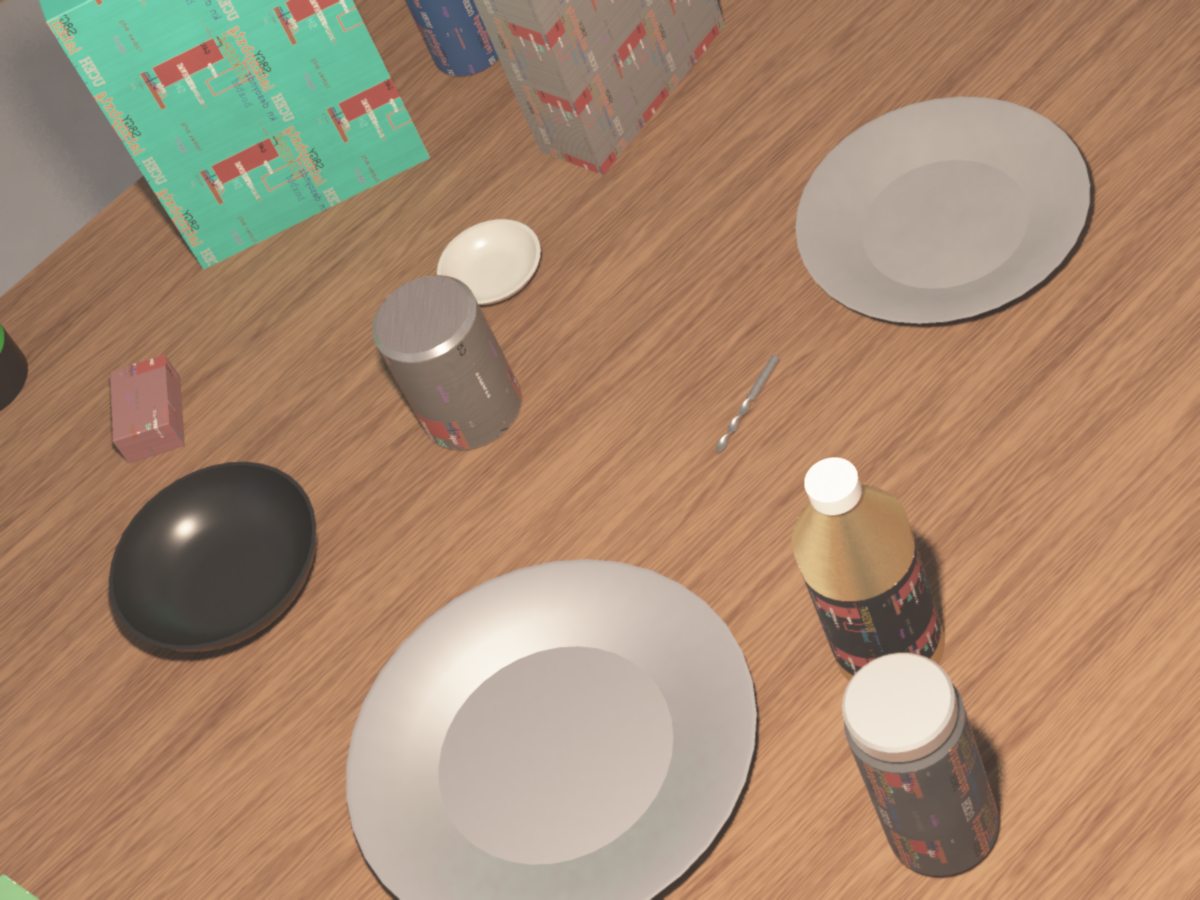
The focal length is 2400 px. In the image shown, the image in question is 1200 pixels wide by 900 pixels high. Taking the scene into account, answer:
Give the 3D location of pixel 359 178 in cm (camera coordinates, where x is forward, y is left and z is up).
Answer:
(184.7, 18.5, 20.9)

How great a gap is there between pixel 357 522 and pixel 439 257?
0.776ft

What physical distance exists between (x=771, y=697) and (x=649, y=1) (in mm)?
557

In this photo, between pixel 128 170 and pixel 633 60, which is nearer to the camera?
pixel 633 60

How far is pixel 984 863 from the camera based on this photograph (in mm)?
1391

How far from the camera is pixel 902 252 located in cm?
166.8

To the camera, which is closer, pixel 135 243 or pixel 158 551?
pixel 158 551

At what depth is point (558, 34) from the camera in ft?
5.55

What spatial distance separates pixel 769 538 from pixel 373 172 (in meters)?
0.48

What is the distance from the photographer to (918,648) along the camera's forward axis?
4.740ft

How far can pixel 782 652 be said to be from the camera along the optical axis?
1511 mm

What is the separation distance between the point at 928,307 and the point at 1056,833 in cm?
39.5

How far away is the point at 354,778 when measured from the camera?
4.994ft

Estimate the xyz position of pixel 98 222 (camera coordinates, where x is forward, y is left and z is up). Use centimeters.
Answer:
(192.2, 40.1, 18.2)

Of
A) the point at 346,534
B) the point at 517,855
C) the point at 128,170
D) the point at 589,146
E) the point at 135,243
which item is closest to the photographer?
the point at 517,855

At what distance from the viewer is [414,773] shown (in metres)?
1.52

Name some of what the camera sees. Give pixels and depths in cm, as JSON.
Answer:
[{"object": "can", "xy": [447, 361], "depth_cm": 160.0}, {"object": "plate", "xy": [552, 739], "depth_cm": 151.6}]

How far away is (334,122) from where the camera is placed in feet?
5.90
